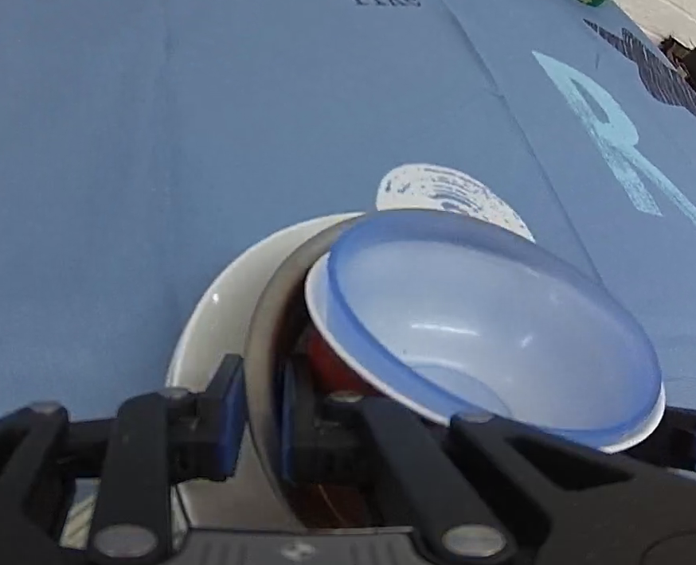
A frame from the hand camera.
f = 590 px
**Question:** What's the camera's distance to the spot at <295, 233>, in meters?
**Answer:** About 0.209 meters.

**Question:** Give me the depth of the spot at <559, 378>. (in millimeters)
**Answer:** Estimated at 190 millimeters.

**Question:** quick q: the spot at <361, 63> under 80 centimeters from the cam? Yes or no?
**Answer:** yes

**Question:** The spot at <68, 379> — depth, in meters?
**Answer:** Its depth is about 0.192 meters.

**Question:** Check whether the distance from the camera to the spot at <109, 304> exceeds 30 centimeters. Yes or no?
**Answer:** no

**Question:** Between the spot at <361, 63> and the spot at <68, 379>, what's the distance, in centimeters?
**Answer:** About 29.0 centimeters.

